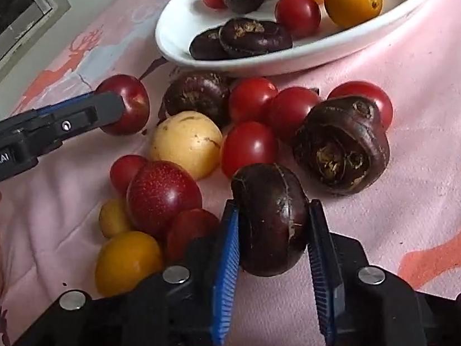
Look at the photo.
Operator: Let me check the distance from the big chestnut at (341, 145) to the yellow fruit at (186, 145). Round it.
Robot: The big chestnut and the yellow fruit are 8 cm apart.
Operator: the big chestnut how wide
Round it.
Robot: Edge to edge, the big chestnut spans 4 cm.
